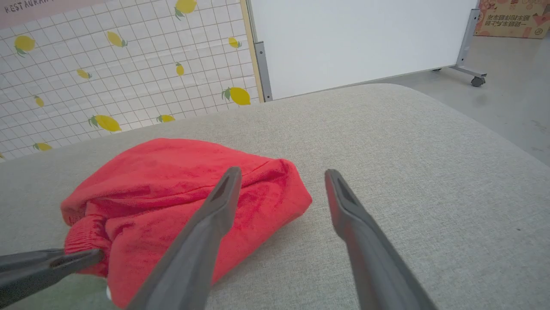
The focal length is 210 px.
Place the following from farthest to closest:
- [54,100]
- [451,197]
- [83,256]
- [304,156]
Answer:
[54,100] → [304,156] → [451,197] → [83,256]

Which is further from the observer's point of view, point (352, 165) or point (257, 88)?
point (257, 88)

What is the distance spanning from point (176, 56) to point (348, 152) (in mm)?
809

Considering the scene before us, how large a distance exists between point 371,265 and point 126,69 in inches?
40.35

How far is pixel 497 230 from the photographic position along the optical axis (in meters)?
0.173

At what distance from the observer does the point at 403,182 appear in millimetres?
223

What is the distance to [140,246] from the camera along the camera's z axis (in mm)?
151

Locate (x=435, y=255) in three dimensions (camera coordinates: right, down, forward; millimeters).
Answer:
(128, 80, 164)

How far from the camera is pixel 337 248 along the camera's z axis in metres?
0.178

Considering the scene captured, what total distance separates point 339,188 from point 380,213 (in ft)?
0.440

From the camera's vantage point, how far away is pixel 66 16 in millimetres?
673

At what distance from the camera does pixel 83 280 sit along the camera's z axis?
0.186 metres

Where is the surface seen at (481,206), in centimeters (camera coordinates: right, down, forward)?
(19.4, 4.9, 19.2)

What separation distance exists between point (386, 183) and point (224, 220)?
0.198m

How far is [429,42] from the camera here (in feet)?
3.525

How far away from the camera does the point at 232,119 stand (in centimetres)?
39.8

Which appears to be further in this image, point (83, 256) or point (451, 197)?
point (451, 197)
